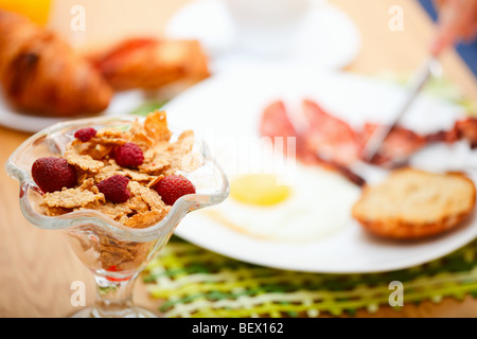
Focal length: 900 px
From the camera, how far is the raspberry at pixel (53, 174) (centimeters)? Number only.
45.4
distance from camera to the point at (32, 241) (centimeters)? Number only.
57.5
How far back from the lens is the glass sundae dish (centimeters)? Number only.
45.1
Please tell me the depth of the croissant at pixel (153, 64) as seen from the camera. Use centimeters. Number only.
71.3
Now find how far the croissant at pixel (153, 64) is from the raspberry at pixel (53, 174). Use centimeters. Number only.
27.5
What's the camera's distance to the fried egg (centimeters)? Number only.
62.3
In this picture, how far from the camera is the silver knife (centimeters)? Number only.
69.8
